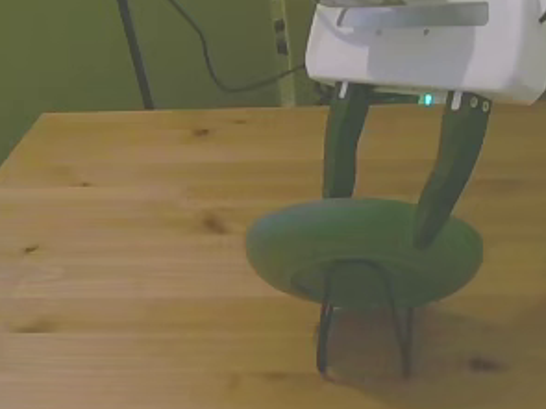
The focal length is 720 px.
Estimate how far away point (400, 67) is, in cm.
47.1
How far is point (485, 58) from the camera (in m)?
0.42
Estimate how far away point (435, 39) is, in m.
0.45
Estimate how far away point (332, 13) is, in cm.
53.4
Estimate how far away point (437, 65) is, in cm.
44.7
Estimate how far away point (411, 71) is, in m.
0.46
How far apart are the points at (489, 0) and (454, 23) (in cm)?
2.6
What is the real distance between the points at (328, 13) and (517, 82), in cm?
18.0
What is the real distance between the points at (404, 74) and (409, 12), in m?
0.04
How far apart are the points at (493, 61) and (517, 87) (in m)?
0.02
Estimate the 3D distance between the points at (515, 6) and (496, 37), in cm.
2.0
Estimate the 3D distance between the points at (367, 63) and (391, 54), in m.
0.02
